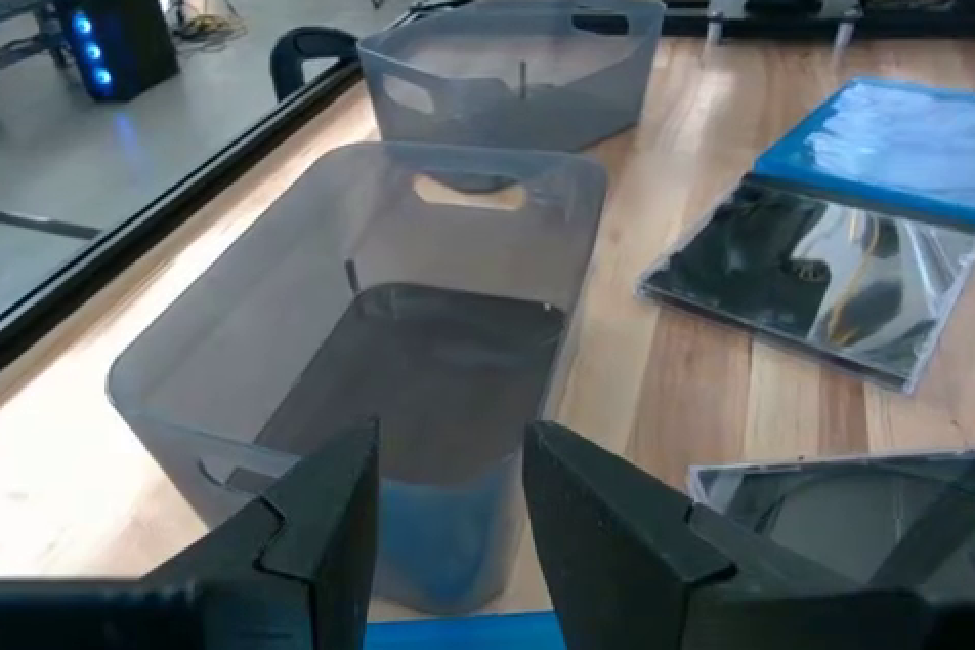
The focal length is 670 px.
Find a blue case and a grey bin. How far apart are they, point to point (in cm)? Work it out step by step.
Blue case: at (924, 148), depth: about 40.6 cm
Grey bin: at (543, 101), depth: about 43.8 cm
Offset in the image plane: about 23.3 cm
Depth offset = 43.8 - 40.6 = 3.2 cm
Straight-line distance = sqrt(offset in the image plane^2 + depth offset^2) = sqrt(23.3^2 + 3.2^2) = 23.5 cm
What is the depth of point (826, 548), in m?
0.219
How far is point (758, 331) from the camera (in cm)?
30.2
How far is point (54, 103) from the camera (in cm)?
312.0
